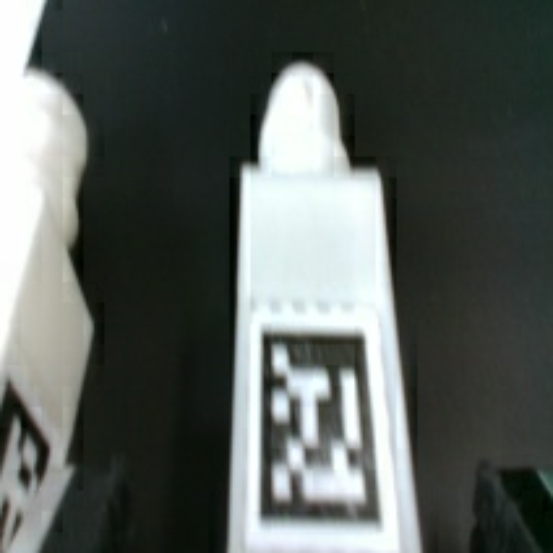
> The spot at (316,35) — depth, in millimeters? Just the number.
152
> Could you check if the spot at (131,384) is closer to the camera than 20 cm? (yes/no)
yes
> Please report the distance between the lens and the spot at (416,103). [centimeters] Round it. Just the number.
14
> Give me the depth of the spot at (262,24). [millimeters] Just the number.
152
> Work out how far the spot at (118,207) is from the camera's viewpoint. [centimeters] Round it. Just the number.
12
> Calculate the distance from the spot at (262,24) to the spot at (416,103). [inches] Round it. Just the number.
2
